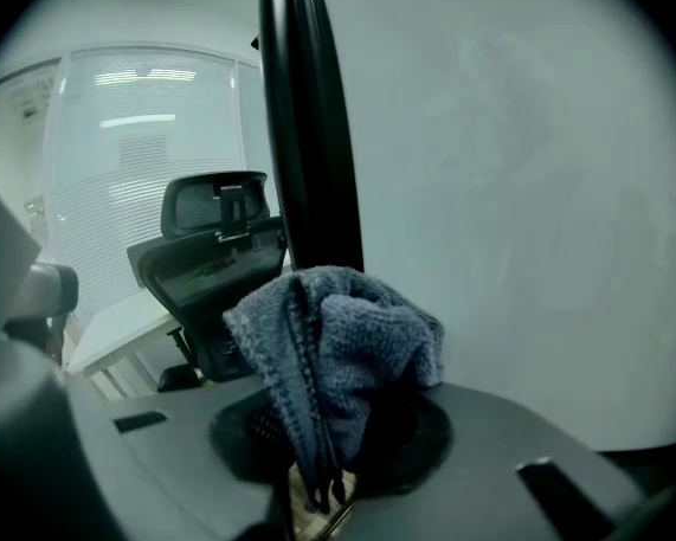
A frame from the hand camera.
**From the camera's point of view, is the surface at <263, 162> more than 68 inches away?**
no

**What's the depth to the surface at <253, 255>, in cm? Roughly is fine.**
57 centimeters

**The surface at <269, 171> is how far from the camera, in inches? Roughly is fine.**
53 inches

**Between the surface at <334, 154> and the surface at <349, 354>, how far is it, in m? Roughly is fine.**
0.09 meters

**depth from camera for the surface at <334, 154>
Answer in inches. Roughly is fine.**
3 inches

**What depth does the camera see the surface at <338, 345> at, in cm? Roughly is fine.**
6 centimeters

